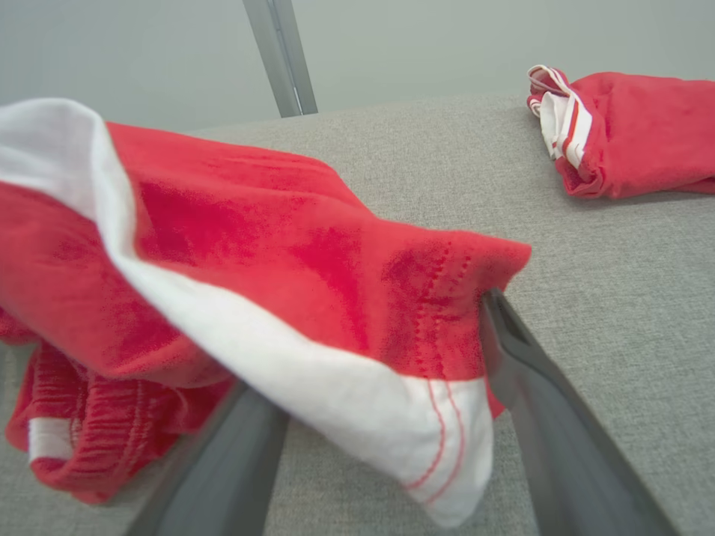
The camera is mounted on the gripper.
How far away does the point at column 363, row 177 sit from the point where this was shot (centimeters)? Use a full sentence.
From the viewpoint of this photo, the point at column 363, row 177 is 26.5 cm away.
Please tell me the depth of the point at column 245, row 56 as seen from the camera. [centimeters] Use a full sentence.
The point at column 245, row 56 has a depth from the camera of 62.4 cm.
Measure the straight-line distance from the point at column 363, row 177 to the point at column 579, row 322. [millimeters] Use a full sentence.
The 3D distance between the point at column 363, row 177 and the point at column 579, row 322 comes to 169 mm.
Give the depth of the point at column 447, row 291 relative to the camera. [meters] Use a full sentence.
Seen from the camera, the point at column 447, row 291 lies at a depth of 0.097 m.
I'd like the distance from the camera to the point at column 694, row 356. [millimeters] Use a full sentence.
The camera sees the point at column 694, row 356 at a depth of 140 mm.
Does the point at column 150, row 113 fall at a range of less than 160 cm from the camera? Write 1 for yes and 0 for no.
1
